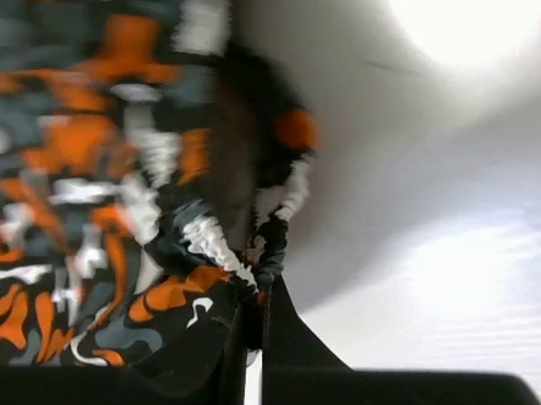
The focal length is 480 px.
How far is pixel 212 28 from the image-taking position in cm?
16.9

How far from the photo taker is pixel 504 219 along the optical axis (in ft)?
0.529

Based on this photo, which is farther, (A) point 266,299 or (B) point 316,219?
(B) point 316,219

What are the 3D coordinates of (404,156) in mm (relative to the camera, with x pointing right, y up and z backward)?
(48, 17, -172)

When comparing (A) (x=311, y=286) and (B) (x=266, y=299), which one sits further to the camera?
(A) (x=311, y=286)

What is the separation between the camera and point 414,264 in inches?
7.47

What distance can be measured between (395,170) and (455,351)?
82 mm

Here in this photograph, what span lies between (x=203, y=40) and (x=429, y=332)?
146 millimetres

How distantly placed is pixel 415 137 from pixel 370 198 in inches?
1.25

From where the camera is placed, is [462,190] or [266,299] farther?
[462,190]

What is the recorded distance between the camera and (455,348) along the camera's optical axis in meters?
0.195

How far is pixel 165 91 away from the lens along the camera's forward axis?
17.4 centimetres

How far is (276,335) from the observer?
93 mm

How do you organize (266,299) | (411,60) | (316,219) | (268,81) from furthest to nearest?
(316,219) → (268,81) → (411,60) → (266,299)

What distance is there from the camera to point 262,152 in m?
0.172

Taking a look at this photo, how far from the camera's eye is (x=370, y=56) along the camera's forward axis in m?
0.165

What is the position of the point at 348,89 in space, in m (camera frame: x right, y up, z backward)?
(0.028, 0.040, -0.174)

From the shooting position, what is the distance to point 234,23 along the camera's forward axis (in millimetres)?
189

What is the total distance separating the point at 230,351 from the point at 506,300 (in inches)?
5.03

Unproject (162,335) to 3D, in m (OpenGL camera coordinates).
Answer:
(-0.039, -0.049, -0.173)

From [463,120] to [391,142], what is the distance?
27 millimetres

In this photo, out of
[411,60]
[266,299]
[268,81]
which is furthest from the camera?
[268,81]

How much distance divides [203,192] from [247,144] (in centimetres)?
2.8
